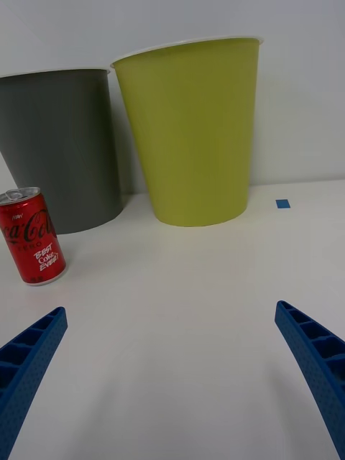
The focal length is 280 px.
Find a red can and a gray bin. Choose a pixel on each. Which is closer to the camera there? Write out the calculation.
Red can: at (32, 236), depth ~ 30.1 cm
Gray bin: at (65, 144), depth ~ 39.2 cm
Depths: 30.1 < 39.2
Closer: red can
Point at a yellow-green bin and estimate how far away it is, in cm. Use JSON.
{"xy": [195, 130], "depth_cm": 34.7}
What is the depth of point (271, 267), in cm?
30.2
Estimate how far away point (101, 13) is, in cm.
45.4
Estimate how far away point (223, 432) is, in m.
0.163
